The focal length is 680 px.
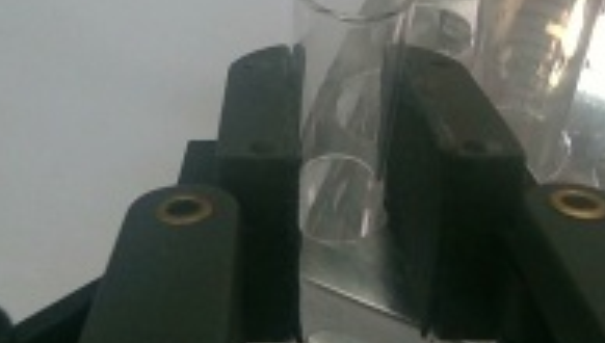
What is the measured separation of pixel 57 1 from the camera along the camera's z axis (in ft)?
0.876

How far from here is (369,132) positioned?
89mm

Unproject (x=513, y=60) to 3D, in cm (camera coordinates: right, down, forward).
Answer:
(2.7, -1.4, 8.7)

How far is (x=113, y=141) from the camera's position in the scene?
0.219m

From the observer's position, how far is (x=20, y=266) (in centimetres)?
19.0

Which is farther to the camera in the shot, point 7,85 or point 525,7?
point 7,85

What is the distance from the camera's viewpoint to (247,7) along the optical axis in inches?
10.36

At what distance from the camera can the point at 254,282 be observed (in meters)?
0.083

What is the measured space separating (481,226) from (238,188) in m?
0.029

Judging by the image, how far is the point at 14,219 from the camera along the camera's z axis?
0.655 feet

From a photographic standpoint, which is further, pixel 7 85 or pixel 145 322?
pixel 7 85

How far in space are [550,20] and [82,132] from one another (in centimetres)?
17.0

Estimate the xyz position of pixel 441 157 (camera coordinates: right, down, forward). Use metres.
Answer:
(0.016, -0.002, 0.077)

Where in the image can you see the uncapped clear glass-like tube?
(347,98)

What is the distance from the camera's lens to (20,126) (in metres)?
0.223

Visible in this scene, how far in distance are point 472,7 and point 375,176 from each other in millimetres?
63

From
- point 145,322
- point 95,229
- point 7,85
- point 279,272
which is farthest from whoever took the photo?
point 7,85

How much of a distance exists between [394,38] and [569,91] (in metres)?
0.028
